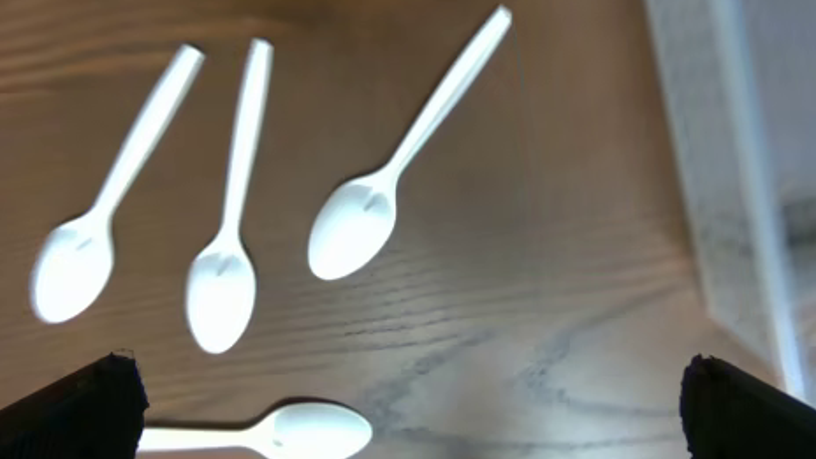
1. How far should the end effector advance along its axis to be level with the white spoon at <74, 257> in centimetres? Digits only.
18.5
2. In image terms, is the white handle at <176, 80> left of the end effector? Yes or no?
yes
3. how far left or right do the fingers have to go to be in line with the white spoon at <74, 257>
Measure in centimetres. Digits only. Positive means right.
-17.8
4. In the direction the gripper is pointing, how far off is the white handle at <176, 80> in centimetres? Digits only.
22.0
